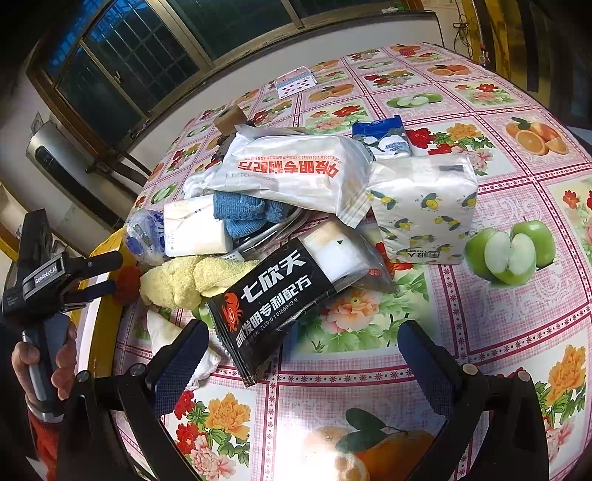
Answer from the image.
Q1. Which is nearest the camera out of pixel (134, 238) and pixel (156, 127)?
A1. pixel (134, 238)

Q2. Kindly provide the distance between pixel (185, 338) and pixel (388, 415). In centimeters, please.
A2. about 11.6 cm

Q3. What is the distance between the camera and pixel (356, 174) (centimeters)?
A3. about 11.7 cm

Q4. As seen in the photo, which lies farther from the camera: pixel (342, 70) or pixel (388, 415)?
A4. pixel (342, 70)

